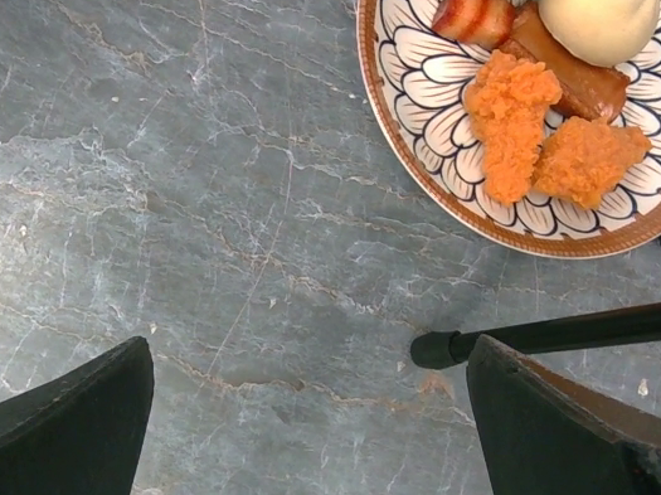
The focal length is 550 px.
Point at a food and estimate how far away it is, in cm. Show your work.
Location: (598, 13)
Edges: (545, 23), (656, 23)
Apparent size = 656 - 545 = 111 px
True size ≈ 5.0 cm
Depth = focal length · true size / apparent size = 550 · 5.0 / 111 = 24.8 cm
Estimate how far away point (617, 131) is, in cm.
26.2
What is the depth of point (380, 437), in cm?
27.5
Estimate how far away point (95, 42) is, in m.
0.254
